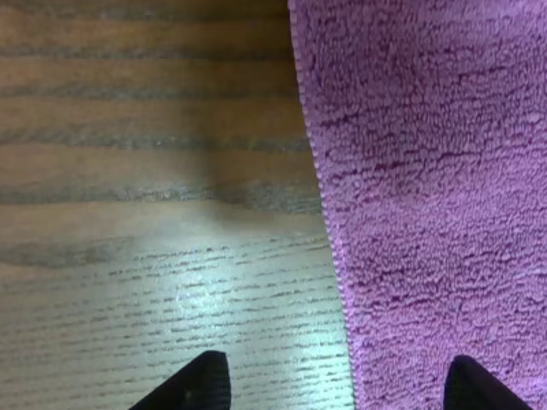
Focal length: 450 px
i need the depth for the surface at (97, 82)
124 mm.

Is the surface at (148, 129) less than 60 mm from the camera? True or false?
False.

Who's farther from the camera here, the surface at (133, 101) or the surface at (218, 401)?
The surface at (133, 101).

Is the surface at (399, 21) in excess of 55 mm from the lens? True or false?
True.

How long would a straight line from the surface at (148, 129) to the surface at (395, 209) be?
74 mm.

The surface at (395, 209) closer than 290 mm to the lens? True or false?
True.

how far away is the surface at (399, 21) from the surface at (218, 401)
103 mm.

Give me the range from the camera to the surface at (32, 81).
125 mm.

